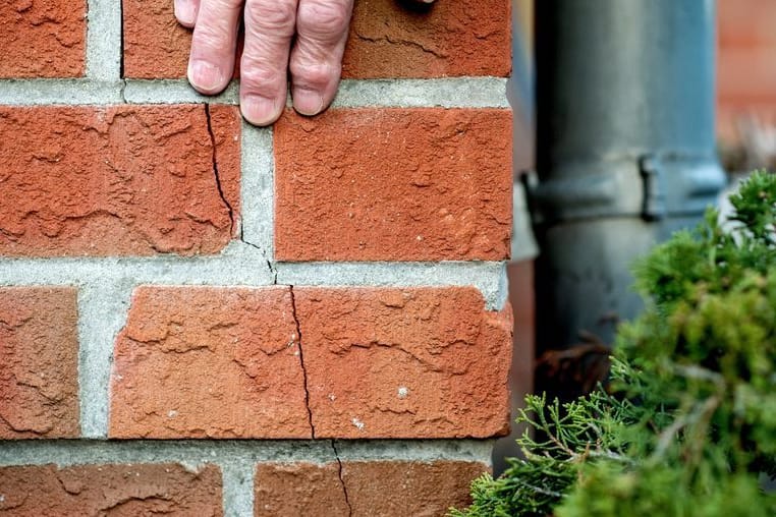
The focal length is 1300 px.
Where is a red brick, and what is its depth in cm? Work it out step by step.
Location: (393, 185)
Endpoints: (275, 189), (511, 181)
Size in pixels = sqrt((511 - 275)^2 + (189 - 181)^2) = 236 px
Physical size: about 11.0 cm
Distance from the camera = focal length * physical size / size in pixels = 1300 * 11.0 / 236 = 60.6 cm
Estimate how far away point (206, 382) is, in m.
0.60
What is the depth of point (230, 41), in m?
0.59
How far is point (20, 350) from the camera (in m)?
0.60
